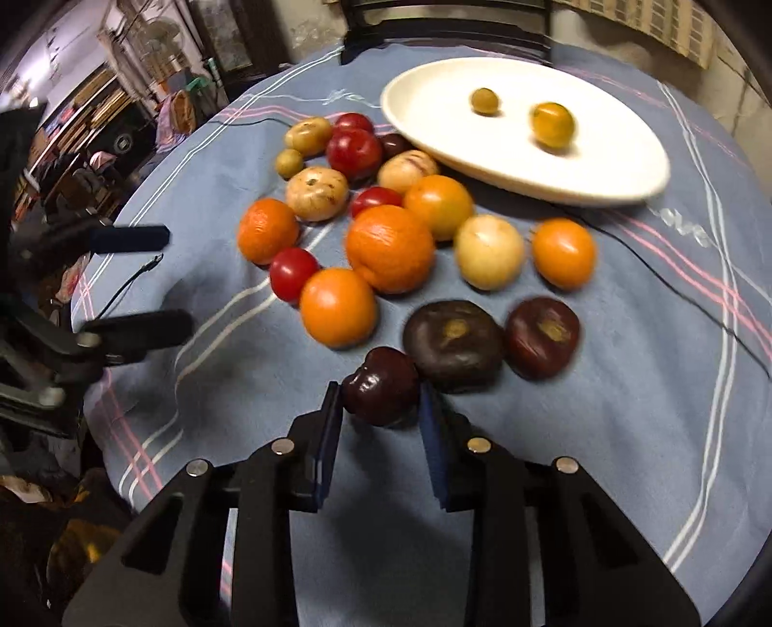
(1) More than 9cm wide: is that true of the small fruit at (x=338, y=307)? Write 1 for yes and 0 for no.
Solution: 0
(2) Which is further off, the small fruit at (x=338, y=307) or the fruit-filled plate at (x=612, y=159)?
Solution: The fruit-filled plate
(3) Next, the distance between the fruit-filled plate at (x=612, y=159) and the small fruit at (x=338, y=307).
Solution: Roughly 24.6cm
